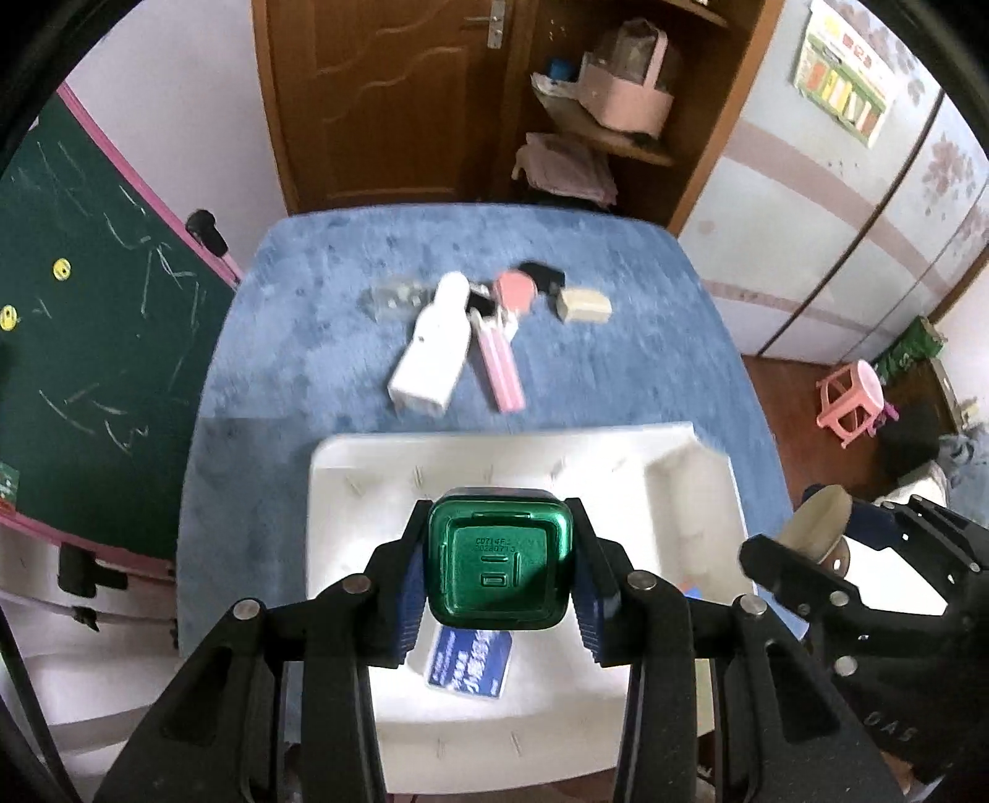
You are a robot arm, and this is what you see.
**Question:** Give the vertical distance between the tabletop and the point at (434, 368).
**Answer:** 2.6 centimetres

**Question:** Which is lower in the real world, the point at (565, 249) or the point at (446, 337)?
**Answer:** the point at (565, 249)

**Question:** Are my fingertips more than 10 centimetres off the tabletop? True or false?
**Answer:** true

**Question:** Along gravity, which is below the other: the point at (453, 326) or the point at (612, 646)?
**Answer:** the point at (453, 326)

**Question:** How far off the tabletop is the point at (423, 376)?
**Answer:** 2.6 centimetres

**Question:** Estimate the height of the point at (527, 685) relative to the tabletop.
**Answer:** 0.0 centimetres

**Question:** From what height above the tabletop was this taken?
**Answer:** 31.3 centimetres

